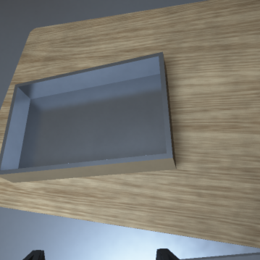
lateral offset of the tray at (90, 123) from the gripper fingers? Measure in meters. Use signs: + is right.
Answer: -0.016
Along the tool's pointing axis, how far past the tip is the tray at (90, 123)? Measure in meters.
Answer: 0.320
